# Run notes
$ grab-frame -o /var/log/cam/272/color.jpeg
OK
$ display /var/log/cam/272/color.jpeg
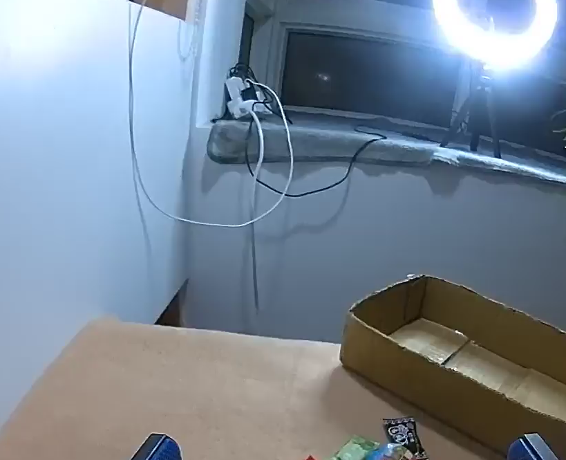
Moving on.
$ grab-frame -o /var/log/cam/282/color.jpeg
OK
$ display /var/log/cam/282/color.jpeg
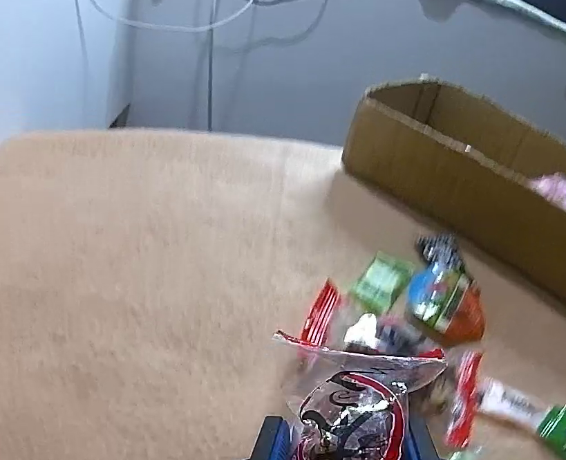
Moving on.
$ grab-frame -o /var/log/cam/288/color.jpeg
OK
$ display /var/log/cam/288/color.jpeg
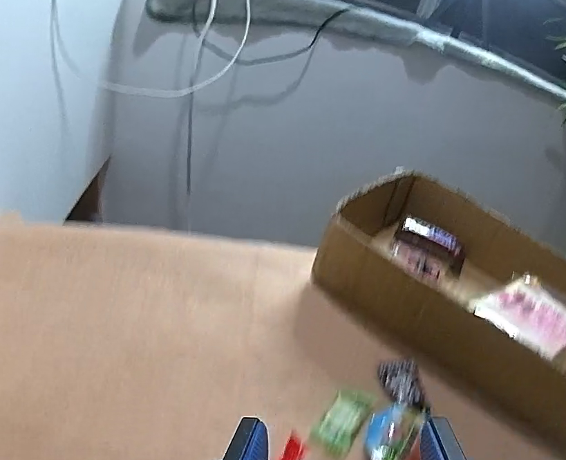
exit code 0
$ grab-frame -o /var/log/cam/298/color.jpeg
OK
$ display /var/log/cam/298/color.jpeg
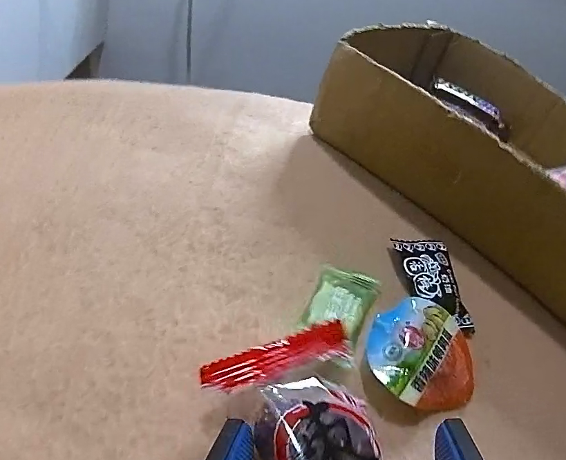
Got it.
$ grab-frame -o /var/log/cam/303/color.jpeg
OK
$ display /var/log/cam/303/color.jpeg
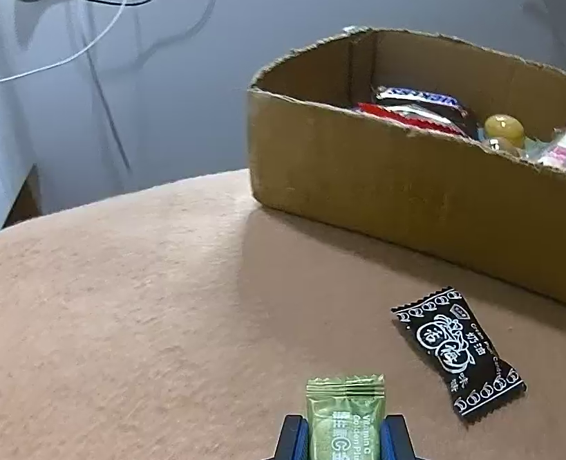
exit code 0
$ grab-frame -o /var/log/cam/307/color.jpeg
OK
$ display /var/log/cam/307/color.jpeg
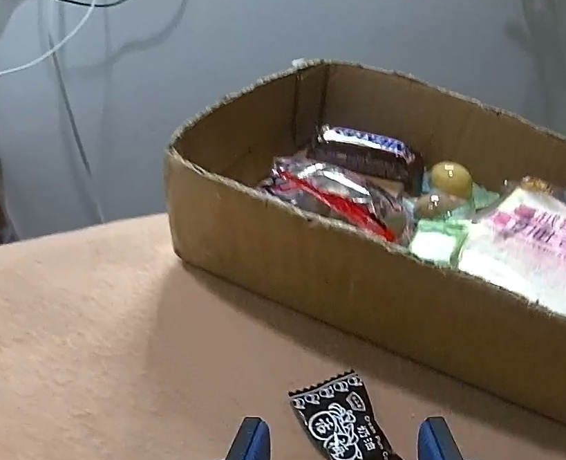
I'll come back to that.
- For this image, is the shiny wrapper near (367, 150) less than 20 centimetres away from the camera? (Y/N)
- N
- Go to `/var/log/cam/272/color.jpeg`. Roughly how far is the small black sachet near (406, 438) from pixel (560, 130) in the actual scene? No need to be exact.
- The distance from the small black sachet near (406, 438) to pixel (560, 130) is 153 centimetres.
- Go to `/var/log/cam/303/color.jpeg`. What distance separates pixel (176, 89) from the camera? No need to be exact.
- The distance between the camera and pixel (176, 89) comes out to 59 centimetres.
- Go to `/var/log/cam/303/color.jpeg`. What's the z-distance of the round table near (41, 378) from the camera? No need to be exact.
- Measured from the camera, the round table near (41, 378) is 14 centimetres away.
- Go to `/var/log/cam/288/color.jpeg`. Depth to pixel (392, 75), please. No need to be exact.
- The camera is separated from pixel (392, 75) by 66 centimetres.
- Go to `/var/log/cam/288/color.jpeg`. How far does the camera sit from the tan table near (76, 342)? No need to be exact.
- In camera coordinates, the tan table near (76, 342) has a depth of 24 centimetres.
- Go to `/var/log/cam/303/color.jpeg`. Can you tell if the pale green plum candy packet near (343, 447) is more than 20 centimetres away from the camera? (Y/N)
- N
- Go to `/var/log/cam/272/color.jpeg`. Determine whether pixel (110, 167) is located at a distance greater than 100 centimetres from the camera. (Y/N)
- N
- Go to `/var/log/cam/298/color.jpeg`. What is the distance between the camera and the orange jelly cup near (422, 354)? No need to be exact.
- The z-distance from the camera to the orange jelly cup near (422, 354) is 14 centimetres.
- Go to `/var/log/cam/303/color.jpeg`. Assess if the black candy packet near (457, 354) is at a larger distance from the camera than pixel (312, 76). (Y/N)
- N
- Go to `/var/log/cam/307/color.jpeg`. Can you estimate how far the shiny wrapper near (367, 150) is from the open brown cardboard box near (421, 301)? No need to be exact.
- The vector from the open brown cardboard box near (421, 301) to the shiny wrapper near (367, 150) has a length of 14 centimetres.
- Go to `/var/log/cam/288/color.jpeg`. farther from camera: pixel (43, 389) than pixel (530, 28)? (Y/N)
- N
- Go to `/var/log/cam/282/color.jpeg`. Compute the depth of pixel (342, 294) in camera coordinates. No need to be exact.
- Relative to the camera, pixel (342, 294) sits at a depth of 22 centimetres.
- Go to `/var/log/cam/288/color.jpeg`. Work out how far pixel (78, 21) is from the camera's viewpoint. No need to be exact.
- The distance between the lens and pixel (78, 21) is 45 centimetres.
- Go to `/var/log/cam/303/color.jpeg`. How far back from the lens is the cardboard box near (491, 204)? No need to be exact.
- From where the picture was taken, the cardboard box near (491, 204) is about 14 centimetres away.
